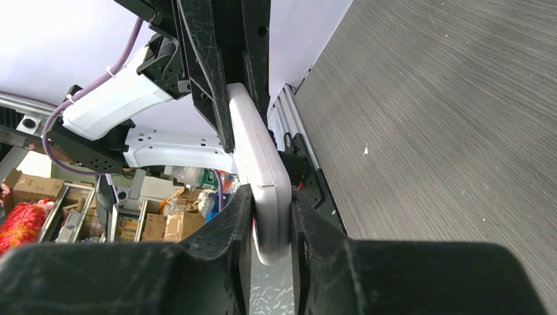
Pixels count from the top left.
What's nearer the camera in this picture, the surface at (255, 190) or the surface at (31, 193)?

the surface at (255, 190)

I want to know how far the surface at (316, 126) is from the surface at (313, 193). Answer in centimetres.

about 15.0 cm

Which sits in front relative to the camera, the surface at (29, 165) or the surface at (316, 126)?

the surface at (316, 126)

